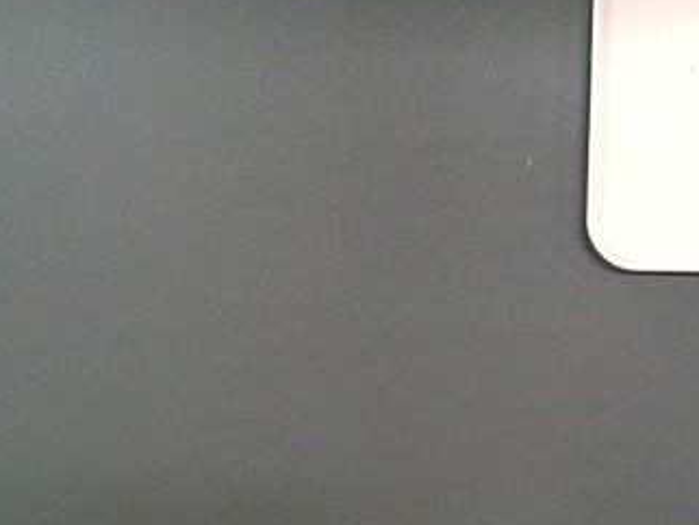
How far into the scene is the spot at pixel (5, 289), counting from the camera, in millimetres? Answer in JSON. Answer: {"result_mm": 606}
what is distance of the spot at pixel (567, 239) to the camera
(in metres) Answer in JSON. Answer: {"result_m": 0.55}
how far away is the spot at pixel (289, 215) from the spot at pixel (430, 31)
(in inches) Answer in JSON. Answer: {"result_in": 6}
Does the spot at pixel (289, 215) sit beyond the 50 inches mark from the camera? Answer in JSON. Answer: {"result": false}
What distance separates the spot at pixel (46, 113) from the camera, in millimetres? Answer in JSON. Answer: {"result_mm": 597}
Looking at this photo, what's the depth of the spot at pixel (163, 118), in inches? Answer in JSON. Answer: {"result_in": 23}
